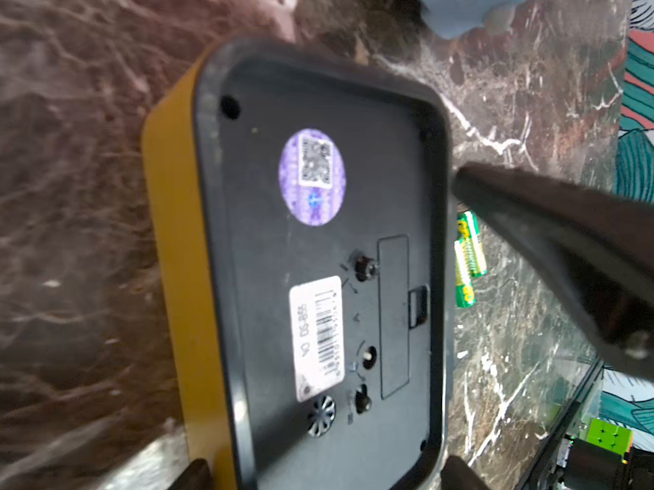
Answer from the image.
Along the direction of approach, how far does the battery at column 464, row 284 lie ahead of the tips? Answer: approx. 12.6 cm
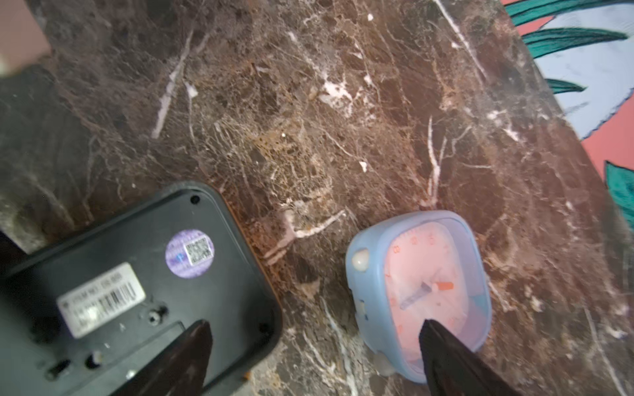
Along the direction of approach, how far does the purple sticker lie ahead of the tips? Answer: approx. 3.2 cm
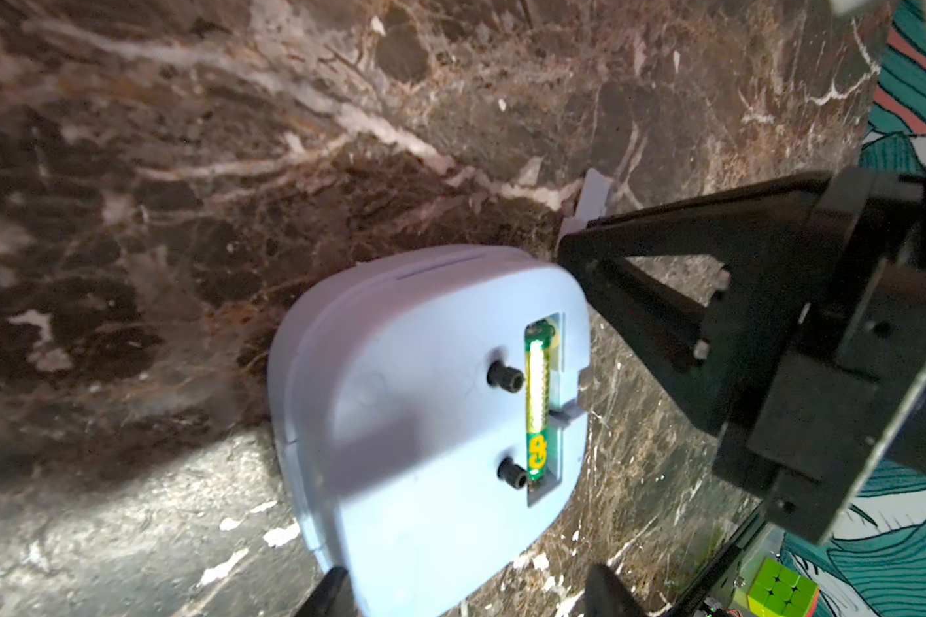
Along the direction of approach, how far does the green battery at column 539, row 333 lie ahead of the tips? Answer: approx. 5.2 cm
